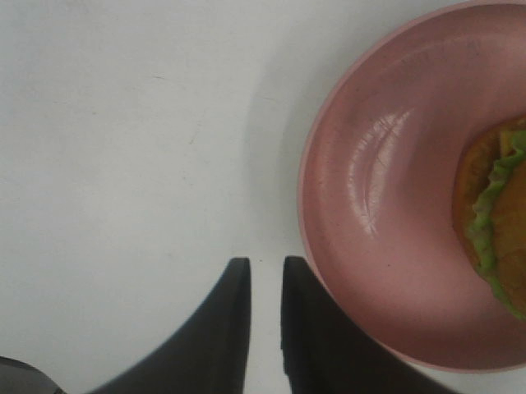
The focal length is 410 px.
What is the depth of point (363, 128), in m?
0.248
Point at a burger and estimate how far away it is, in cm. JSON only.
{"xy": [501, 213], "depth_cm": 19.3}
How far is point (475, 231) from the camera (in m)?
0.206
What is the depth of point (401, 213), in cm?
25.7
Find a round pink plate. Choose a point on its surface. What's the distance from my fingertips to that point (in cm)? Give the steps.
Where the fingertips would meet: pixel (263, 288), depth ≈ 12.0 cm
Round pink plate: pixel (385, 190), depth ≈ 25.6 cm
Ahead = object depth - fingertip depth = 25.6 - 12.0 = 13.6 cm
Right of the fingertips ≈ 7.6 cm
Down from the fingertips ≈ -2.6 cm
Total distance = sqrt(ahead^2 + right^2 + down^2) = sqrt(13.6^2 + 7.6^2 + (-2.6)^2) = 15.8 cm
